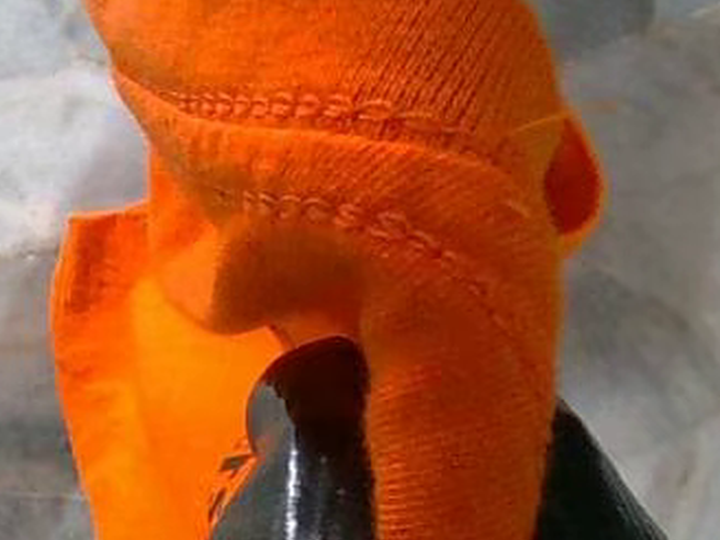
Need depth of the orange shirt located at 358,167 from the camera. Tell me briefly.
About 6.4 cm.
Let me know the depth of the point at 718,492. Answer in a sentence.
I'd say 70.3 cm.
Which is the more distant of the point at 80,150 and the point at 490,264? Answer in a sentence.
I think the point at 80,150.
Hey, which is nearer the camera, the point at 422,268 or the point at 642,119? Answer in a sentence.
The nearer one is the point at 422,268.
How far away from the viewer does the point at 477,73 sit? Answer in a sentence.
I'd say 6.5 cm.
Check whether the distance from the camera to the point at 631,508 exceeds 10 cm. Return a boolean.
false
